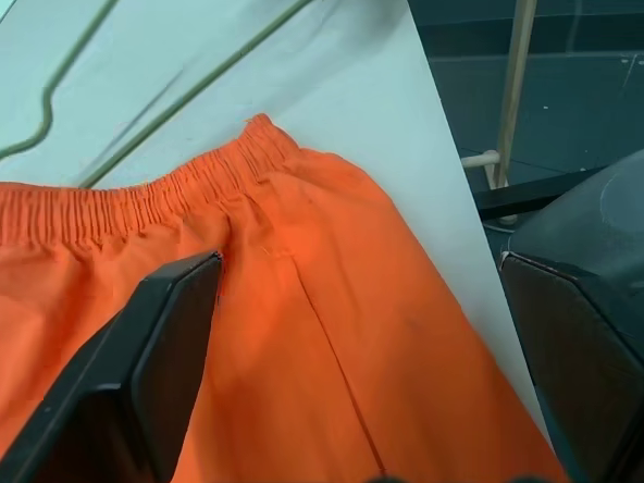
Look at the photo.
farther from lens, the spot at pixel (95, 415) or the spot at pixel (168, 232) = The spot at pixel (168, 232).
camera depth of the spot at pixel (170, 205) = 7 inches.
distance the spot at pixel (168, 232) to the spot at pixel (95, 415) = 5 inches.
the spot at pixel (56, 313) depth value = 6 inches.
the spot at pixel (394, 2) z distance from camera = 10 inches.
